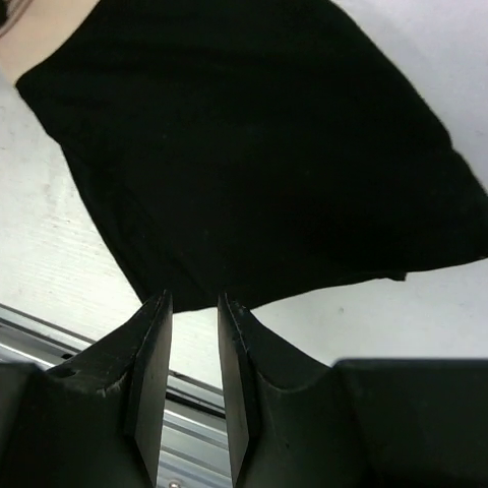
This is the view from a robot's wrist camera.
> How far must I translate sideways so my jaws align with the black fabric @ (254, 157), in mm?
right by 34 millimetres
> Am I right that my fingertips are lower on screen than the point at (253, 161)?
yes
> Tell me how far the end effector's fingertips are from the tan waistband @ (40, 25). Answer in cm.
16.5 centimetres
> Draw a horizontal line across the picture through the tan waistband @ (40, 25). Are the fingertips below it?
yes
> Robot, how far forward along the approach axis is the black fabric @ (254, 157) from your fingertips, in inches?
3.4 inches
